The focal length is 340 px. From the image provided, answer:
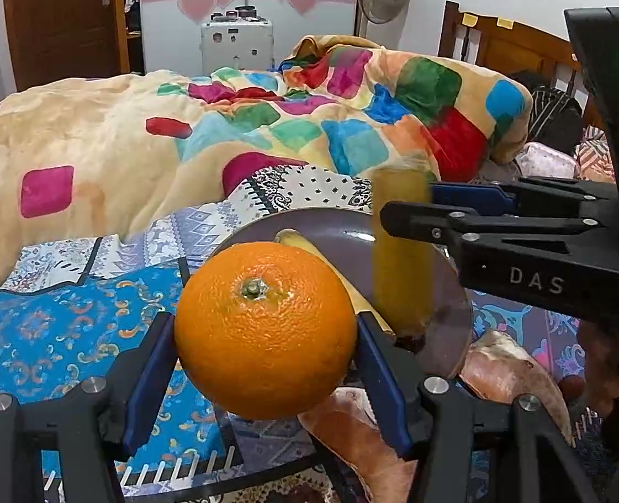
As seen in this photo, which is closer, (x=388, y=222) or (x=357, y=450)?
(x=357, y=450)

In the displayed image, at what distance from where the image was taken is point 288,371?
9.0 cm

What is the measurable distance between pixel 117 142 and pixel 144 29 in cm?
154.5

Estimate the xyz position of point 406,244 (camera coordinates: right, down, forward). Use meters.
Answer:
(0.055, -0.003, 0.185)

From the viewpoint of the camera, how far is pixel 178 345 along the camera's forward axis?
0.330 feet

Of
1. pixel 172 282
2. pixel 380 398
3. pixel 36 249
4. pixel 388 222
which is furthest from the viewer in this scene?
pixel 36 249

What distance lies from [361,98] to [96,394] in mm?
842

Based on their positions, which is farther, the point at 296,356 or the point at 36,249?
the point at 36,249

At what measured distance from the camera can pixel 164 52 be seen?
1541 mm

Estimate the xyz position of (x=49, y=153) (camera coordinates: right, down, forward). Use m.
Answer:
(-0.407, -0.152, 0.404)

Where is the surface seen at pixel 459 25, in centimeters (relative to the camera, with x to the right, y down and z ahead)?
(77.8, -107.0, 127.1)

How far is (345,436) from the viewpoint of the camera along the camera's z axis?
0.139m

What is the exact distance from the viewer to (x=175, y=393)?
18.2 centimetres

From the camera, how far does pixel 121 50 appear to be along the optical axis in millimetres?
1394

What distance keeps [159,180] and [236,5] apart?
1.718 meters

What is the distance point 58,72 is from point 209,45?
136.5 cm

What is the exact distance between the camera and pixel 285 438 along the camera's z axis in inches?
6.66

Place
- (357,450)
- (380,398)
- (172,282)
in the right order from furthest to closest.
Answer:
(172,282) → (357,450) → (380,398)

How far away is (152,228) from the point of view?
0.378 metres

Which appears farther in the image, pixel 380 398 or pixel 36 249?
pixel 36 249

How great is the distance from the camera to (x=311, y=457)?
16.1 cm

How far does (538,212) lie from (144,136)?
515 mm

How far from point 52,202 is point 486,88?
0.788m
